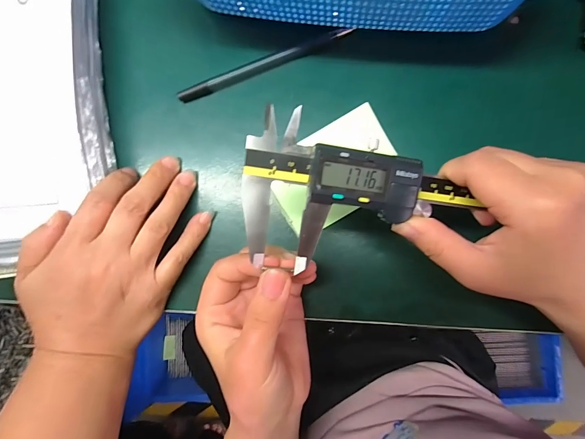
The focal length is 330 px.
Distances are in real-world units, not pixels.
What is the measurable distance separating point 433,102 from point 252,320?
0.244 metres

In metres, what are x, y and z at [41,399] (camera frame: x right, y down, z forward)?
(-0.143, 0.105, 0.209)

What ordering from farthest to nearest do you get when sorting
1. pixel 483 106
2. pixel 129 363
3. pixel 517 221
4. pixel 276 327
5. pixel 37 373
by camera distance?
pixel 483 106 > pixel 129 363 > pixel 37 373 > pixel 276 327 > pixel 517 221

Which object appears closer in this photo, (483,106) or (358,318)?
(358,318)

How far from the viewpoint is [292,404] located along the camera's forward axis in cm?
20.8

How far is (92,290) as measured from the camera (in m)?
0.230

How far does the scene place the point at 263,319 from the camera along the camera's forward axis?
0.179 m

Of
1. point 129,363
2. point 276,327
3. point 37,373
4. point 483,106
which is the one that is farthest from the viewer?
point 483,106

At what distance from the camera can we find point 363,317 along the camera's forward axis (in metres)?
0.247

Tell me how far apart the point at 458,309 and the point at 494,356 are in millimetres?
813

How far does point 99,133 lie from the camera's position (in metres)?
0.259

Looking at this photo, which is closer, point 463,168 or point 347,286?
point 463,168

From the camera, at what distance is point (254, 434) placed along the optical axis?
0.647 ft

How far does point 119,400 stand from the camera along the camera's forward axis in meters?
0.239

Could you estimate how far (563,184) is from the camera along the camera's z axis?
0.141m

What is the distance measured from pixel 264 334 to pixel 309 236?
0.057 metres

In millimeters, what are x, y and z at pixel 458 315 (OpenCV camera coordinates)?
(125, 72, 234)

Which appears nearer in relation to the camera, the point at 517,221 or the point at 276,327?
the point at 517,221

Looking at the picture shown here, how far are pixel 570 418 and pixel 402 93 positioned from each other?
3.545ft

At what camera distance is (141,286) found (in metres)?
0.240

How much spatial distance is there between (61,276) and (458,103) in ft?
1.104

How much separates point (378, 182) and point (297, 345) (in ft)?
0.418

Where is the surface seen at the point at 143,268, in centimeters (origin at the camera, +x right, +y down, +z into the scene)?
(-10.0, 3.4, 23.8)
